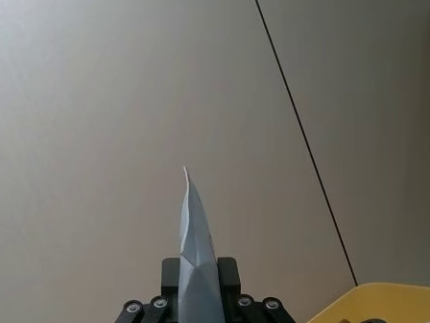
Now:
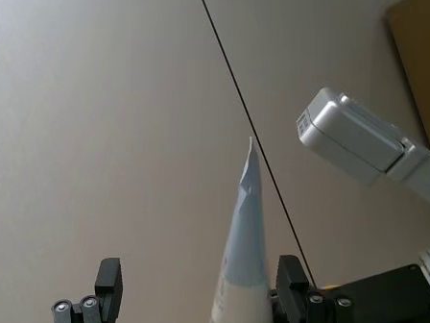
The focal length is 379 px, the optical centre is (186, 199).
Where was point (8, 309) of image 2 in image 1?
[59, 286]
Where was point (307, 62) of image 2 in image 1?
[355, 55]
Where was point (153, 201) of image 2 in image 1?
[198, 189]
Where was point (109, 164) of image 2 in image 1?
[158, 151]
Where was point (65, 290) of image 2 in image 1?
[113, 272]
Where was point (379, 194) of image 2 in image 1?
[425, 192]
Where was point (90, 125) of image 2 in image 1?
[141, 112]
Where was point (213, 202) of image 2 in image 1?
[257, 192]
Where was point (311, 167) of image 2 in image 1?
[356, 162]
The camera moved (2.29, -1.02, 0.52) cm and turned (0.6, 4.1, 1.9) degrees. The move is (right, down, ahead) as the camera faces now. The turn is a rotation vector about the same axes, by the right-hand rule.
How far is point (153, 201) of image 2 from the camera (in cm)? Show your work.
Match in image 1: (198, 189)
Lens distortion: small
Corrected for the turn = (198, 189) rotated by (-0.6, -4.1, -1.9) degrees = (171, 193)
Disparity in x = 171 - 153 = 18 px
Pixels from centre = 171 - 186 = -15 px
Depth = (focal length * move right - pixels from centre * move ahead) / disparity = (379 * 2.29 - (-15) * 0.52) / 18 = (867.91 - (-7.8)) / 18 = 875.71 / 18 = 48.7 cm
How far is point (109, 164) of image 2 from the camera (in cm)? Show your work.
Match in image 1: (158, 151)
Lens distortion: small
Corrected for the turn = (158, 151) rotated by (-0.6, -4.1, -1.9) degrees = (129, 156)
Disparity in x = 129 - 109 = 20 px
Pixels from centre = 129 - 186 = -57 px
Depth = (focal length * move right - pixels from centre * move ahead) / disparity = (379 * 2.29 - (-57) * 0.52) / 20 = (867.91 - (-29.64)) / 20 = 897.55 / 20 = 44.9 cm
